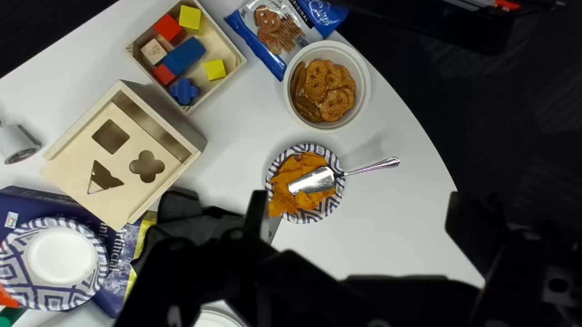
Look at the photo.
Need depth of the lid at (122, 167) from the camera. Its depth is about 453 millimeters.
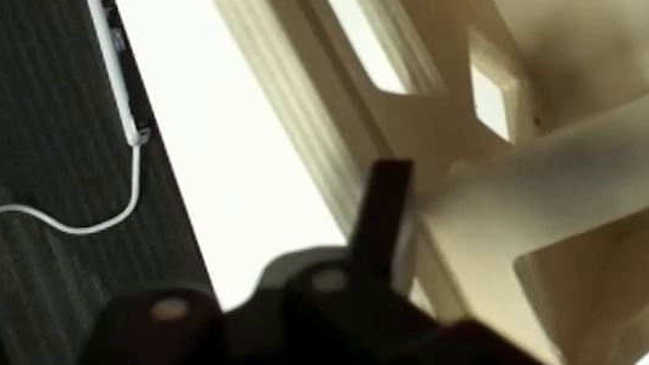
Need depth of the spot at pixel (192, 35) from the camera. Its depth is about 337 millimeters.
